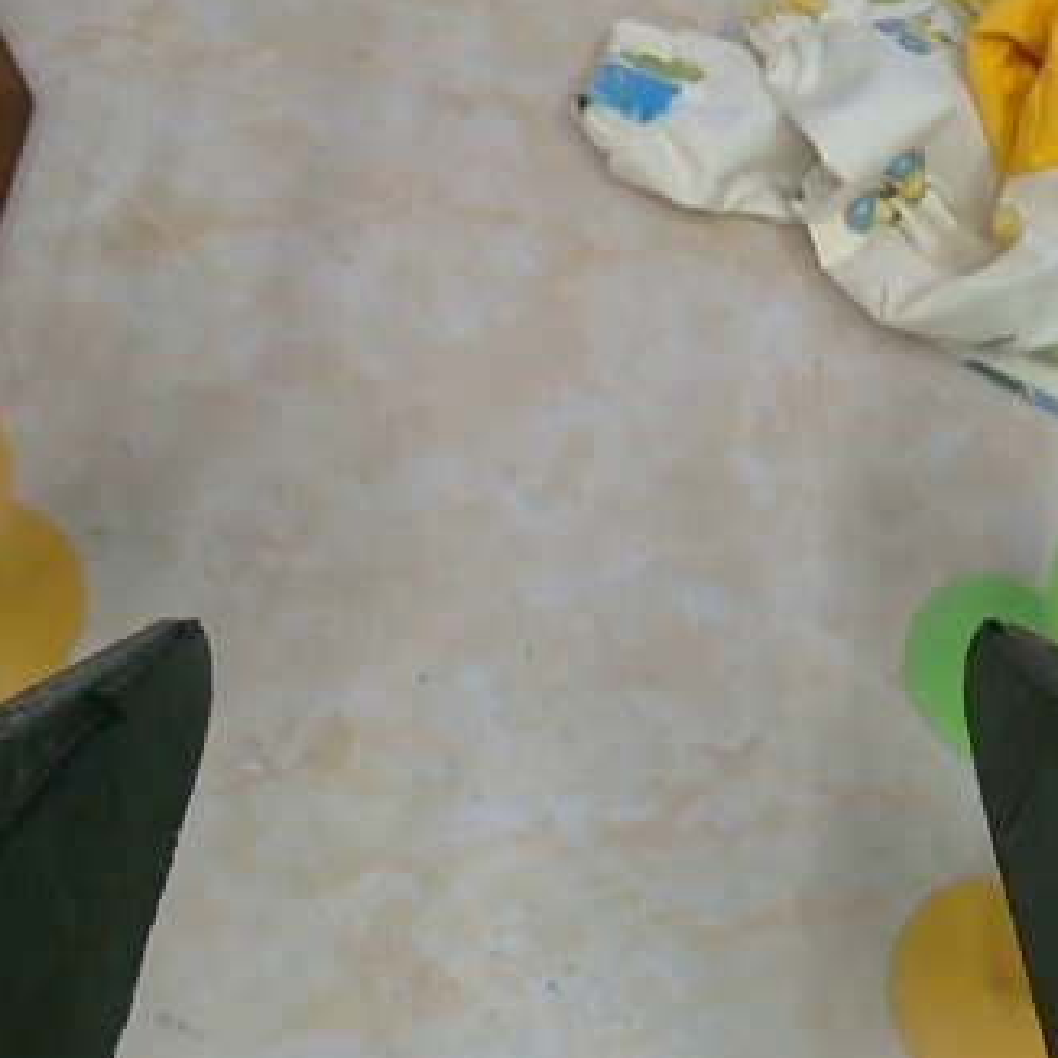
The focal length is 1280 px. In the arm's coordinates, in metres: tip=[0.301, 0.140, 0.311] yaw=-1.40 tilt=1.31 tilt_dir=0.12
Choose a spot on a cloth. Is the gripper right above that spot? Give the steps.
Cloth: pixel (1014, 115)
Where the gripper would land: (417, 903)
Error right in the picture ≈ 0.204 m
Error up in the picture ≈ 0.290 m
Picture right, in the arm's axes = (cos(yaw), sin(yaw)) = (cos(-1.40), sin(-1.40)) = (0.170, -0.985)
Picture up, in the arm's axes = (-sin(yaw), cos(yaw)) = (0.985, 0.170)
Move = error right * picture right + error up * picture up = 0.204 * (0.170, -0.985) + 0.290 * (0.985, 0.170) = (0.320, -0.152) m
New position = tip + move = (0.301, 0.140) + (0.320, -0.152) = (0.621, -0.012) m
Length of the move = sqrt(0.320^2 + (-0.152)^2) = 0.354 m
Lined up (within 0.02 m)? 0.354 >= 0.02, so no
